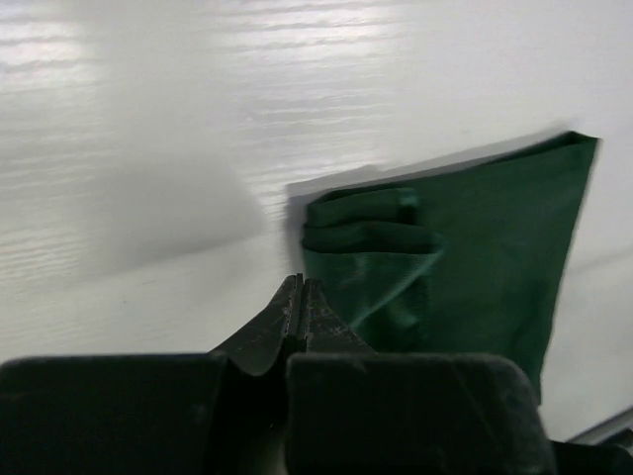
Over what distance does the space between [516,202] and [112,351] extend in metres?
0.214

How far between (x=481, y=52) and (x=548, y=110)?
0.064 meters

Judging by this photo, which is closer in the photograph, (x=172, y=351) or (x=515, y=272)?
(x=172, y=351)

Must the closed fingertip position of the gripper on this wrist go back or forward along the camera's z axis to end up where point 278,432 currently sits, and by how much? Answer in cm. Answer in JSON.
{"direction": "back", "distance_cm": 8.9}

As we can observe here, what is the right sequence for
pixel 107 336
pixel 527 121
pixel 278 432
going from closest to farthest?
pixel 278 432, pixel 107 336, pixel 527 121

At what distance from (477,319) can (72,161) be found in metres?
0.219

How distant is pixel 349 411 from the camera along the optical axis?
31 millimetres

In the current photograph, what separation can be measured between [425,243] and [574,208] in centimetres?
11.9

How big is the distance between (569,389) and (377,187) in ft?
1.154

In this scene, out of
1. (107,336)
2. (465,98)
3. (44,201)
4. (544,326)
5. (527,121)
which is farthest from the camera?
(544,326)

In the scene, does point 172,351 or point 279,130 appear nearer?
point 279,130

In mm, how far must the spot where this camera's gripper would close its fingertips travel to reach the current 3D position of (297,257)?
41

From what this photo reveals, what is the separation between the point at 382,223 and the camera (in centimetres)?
16.4

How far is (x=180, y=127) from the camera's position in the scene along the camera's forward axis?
0.144 m

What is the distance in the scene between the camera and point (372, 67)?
0.164 metres

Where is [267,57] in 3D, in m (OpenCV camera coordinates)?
(-0.020, -0.070, 0.146)

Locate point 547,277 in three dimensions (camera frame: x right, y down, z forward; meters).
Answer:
(0.146, 0.022, 0.245)

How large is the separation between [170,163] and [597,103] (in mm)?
244

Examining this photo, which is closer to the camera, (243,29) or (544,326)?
(243,29)

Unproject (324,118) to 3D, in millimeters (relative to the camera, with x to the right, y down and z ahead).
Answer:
(2, -53, 165)

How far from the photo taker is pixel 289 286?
132 millimetres

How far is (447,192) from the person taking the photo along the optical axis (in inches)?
7.63

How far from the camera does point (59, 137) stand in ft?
0.427

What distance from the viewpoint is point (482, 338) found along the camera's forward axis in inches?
9.58

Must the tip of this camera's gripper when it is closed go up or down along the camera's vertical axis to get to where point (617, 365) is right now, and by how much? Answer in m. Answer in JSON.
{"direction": "down", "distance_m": 0.117}

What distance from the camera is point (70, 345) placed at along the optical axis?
163 millimetres

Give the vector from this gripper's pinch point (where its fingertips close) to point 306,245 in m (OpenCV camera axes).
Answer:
(0.000, -0.015, 0.009)
